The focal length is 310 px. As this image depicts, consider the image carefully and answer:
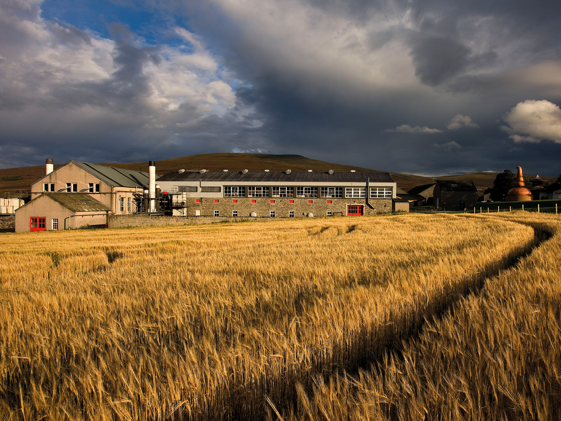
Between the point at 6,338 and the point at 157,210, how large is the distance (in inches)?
2223

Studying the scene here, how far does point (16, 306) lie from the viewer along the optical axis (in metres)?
5.51

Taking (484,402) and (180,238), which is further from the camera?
(180,238)

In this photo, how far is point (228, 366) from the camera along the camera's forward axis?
2.80m

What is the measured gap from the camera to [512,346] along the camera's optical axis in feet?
8.80

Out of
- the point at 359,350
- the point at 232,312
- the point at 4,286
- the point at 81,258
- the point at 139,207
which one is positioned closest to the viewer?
the point at 359,350

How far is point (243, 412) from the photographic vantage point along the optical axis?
246 centimetres

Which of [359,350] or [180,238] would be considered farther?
[180,238]

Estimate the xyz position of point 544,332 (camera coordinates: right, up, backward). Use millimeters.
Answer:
(2786, -1292, -2967)

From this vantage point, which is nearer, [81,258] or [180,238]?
[81,258]

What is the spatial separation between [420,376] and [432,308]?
2.53 meters

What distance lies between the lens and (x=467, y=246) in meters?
10.0

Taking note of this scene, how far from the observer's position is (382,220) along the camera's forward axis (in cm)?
3184

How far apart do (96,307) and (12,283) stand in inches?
196

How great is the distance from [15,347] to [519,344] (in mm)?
5393

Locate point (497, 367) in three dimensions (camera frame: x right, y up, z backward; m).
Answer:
(1.77, -1.28, -2.33)

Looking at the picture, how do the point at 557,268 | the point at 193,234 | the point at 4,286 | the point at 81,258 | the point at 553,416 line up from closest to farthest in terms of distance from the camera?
the point at 553,416
the point at 557,268
the point at 4,286
the point at 81,258
the point at 193,234

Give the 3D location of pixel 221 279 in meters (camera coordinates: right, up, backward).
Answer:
(-1.25, -1.50, -6.74)

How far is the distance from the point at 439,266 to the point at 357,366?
4282 millimetres

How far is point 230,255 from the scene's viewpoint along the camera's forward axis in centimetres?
1123

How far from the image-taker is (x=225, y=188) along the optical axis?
5486 centimetres

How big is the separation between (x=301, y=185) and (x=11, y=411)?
52.6 meters

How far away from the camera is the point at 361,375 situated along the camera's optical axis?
7.75ft
